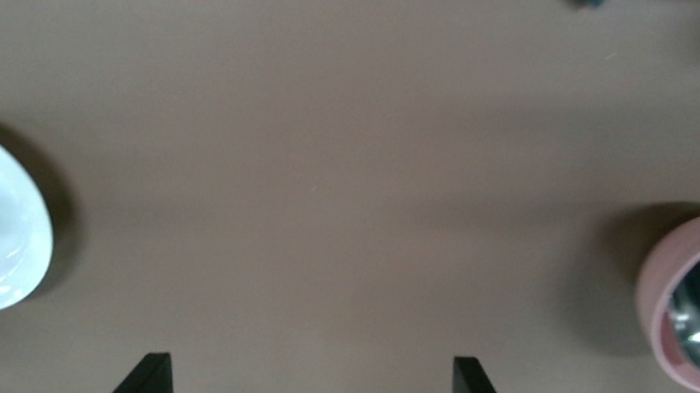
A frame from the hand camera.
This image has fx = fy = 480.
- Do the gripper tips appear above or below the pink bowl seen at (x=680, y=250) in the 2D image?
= Below.
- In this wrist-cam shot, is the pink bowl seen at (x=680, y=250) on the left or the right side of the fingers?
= right
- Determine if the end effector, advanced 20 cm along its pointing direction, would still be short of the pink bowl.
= Yep.
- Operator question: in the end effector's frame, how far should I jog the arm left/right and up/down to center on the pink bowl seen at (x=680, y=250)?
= 33.3 cm right, 2.8 cm down.
